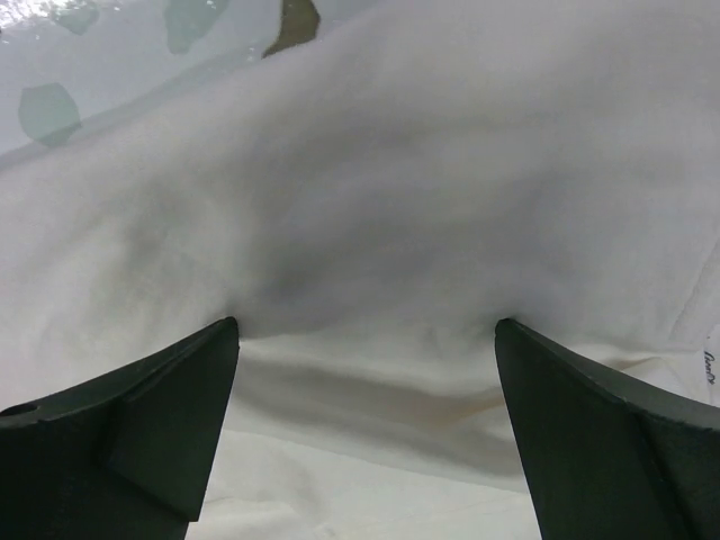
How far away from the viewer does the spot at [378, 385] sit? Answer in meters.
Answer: The depth is 0.171m.
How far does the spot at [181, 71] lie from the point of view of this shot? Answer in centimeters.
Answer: Close to 10.7cm.
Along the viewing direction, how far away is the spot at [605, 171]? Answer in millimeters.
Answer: It's roughly 115mm from the lens.
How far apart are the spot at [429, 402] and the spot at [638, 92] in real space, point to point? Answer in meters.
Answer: Just about 0.124m.
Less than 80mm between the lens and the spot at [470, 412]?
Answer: No
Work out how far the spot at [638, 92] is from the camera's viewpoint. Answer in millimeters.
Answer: It's 104mm away.
